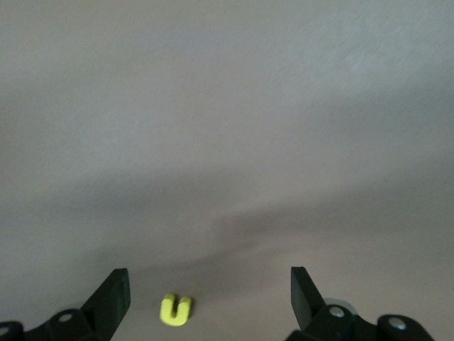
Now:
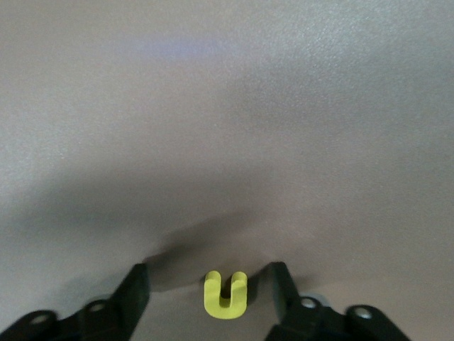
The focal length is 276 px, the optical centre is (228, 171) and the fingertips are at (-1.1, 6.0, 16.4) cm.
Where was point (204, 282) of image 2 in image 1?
[162, 300]
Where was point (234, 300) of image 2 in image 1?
[179, 314]
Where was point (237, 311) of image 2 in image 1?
[181, 321]
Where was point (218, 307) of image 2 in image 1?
[169, 317]
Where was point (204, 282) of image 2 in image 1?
[162, 300]
